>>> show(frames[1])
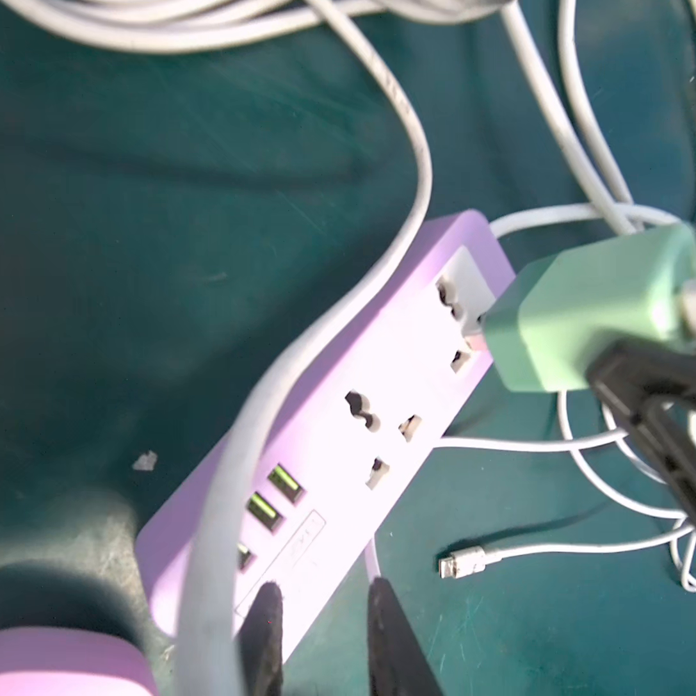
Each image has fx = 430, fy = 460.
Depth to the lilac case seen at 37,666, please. Roughly 0.109m
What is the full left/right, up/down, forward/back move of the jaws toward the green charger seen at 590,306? Right: 0.065m / up: 0.049m / forward: 0.035m
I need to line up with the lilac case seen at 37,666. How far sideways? Left: 0.073m
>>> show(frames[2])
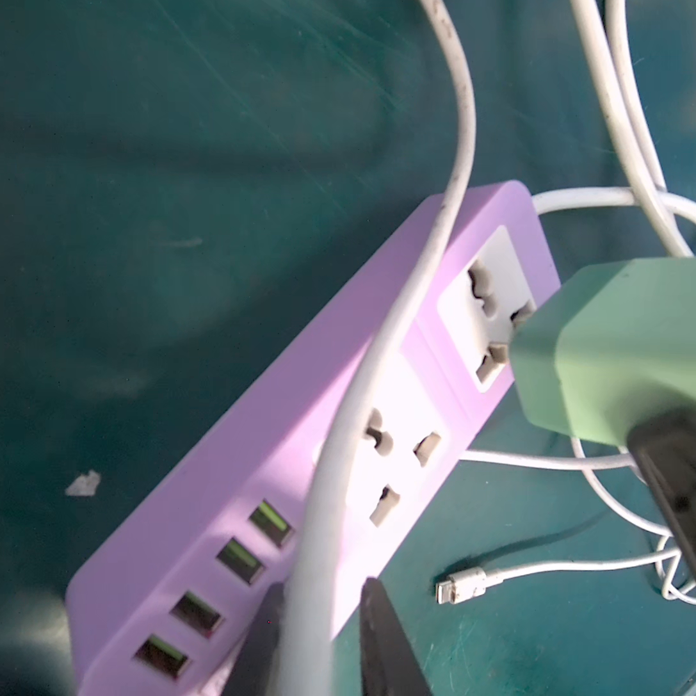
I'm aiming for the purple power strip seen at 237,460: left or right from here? Left
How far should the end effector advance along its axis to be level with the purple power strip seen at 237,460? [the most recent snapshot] Roughly 0.014m
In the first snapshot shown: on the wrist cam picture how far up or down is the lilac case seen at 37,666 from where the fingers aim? Down: 0.029m
